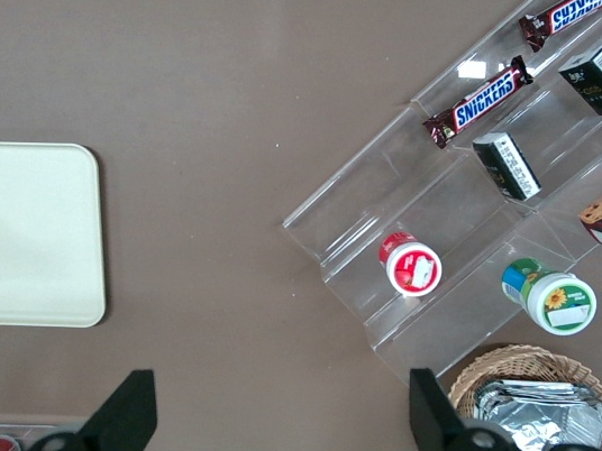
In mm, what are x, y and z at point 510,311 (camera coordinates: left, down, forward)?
(-242, 99, 511)

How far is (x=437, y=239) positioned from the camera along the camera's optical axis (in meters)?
0.592

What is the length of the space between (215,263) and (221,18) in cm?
31.6

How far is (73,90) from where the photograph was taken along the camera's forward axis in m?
0.586

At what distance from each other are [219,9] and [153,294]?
1.269ft

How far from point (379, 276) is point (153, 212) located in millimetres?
316

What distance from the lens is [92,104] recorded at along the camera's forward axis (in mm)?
587

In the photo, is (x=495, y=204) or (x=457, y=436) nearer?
(x=457, y=436)

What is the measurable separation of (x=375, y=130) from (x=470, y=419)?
1.362 feet

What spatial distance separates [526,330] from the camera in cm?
61.5

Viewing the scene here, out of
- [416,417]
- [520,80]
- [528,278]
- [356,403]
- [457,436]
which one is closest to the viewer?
[457,436]

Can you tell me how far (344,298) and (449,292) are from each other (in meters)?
0.149

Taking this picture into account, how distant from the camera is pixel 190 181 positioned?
1.958 feet

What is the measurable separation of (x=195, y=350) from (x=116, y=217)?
0.711 feet

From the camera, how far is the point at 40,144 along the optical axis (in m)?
0.599

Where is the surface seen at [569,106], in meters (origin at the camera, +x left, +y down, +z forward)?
(-0.339, -0.151, 0.554)

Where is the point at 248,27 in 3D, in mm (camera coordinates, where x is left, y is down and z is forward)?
(65, -248, 558)

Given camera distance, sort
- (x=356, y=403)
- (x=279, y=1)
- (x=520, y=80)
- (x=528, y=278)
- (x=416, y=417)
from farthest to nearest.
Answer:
(x=356, y=403) > (x=279, y=1) > (x=520, y=80) > (x=528, y=278) > (x=416, y=417)

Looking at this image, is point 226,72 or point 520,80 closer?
point 520,80

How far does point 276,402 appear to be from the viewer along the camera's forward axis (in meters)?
0.650

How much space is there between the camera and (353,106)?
0.570m

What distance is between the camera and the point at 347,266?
0.596 metres

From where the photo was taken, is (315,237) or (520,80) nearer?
(520,80)
